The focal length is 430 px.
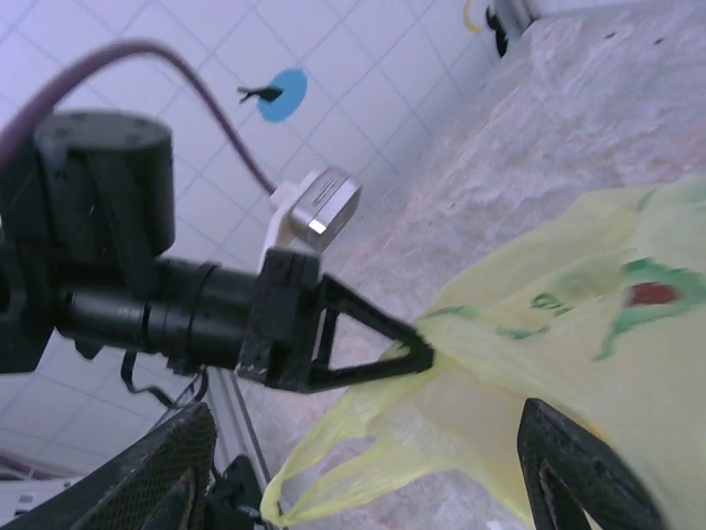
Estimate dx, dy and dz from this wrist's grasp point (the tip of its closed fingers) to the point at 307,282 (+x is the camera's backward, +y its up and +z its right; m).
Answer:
(-0.119, 0.027, -0.027)

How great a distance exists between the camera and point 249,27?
1.788 feet

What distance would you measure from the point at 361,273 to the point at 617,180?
1.020 ft

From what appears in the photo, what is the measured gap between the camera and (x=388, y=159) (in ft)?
2.31

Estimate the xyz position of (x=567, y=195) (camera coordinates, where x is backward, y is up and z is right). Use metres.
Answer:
(-0.434, 0.070, 0.213)

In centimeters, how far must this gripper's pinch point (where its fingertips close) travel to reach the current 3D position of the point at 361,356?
40.3

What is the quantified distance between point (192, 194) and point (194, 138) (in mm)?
75

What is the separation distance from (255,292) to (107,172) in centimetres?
8.2

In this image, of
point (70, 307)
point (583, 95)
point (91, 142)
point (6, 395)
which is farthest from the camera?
point (6, 395)

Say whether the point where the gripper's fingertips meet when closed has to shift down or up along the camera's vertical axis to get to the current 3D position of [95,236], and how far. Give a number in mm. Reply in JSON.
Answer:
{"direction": "up", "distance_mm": 48}

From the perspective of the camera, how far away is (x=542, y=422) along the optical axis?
0.268 feet

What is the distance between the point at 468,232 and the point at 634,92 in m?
0.23

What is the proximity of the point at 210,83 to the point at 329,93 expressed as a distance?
166mm

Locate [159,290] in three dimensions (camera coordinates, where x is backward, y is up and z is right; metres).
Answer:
(-0.224, -0.013, -0.103)

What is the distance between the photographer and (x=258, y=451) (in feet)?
1.69

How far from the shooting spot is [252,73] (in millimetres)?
567

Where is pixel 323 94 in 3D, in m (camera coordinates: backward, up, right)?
(-0.618, 0.246, -0.048)

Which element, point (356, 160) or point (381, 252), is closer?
point (381, 252)

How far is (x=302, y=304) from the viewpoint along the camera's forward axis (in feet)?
0.72

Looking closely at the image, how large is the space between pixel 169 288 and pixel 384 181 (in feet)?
1.76

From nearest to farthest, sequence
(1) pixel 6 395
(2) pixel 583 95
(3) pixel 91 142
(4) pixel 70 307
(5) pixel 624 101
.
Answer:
1. (3) pixel 91 142
2. (4) pixel 70 307
3. (5) pixel 624 101
4. (2) pixel 583 95
5. (1) pixel 6 395

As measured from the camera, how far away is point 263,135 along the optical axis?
602 millimetres

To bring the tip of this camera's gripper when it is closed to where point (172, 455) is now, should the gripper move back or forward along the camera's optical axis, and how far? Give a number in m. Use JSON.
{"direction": "back", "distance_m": 0.020}

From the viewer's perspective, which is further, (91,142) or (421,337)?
(421,337)

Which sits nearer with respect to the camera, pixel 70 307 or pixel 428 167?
pixel 70 307

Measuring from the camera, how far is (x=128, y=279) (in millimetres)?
211

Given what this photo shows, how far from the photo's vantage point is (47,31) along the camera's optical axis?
1.516 ft
